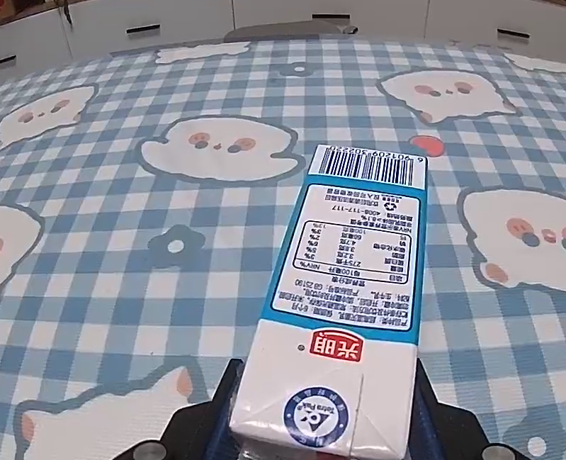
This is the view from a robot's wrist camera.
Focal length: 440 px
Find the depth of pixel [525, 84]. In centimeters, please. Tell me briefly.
About 33.0 centimetres.
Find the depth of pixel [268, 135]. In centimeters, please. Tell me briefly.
About 27.9 centimetres.
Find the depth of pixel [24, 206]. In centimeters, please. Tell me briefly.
About 25.1 centimetres.
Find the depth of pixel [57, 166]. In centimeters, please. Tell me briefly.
About 27.7 centimetres.
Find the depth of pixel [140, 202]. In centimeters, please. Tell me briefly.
About 24.3 centimetres.
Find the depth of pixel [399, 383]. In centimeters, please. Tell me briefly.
About 9.5 centimetres.
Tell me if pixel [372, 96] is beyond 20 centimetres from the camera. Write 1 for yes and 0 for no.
1
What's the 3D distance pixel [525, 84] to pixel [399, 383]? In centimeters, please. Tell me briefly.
About 34.3 centimetres, straight-line.
